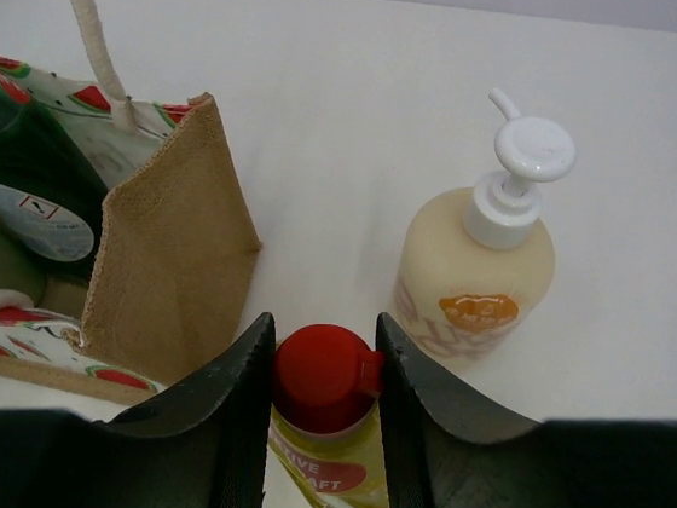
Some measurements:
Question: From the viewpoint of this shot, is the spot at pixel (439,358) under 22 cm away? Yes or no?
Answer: No.

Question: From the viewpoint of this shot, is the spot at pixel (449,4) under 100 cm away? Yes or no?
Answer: Yes.

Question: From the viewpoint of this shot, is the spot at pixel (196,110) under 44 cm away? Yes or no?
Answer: Yes.

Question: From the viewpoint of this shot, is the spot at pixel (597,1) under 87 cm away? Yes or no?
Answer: Yes.

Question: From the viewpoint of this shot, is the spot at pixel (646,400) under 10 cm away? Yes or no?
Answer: No.

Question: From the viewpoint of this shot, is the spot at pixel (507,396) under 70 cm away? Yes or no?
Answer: Yes.

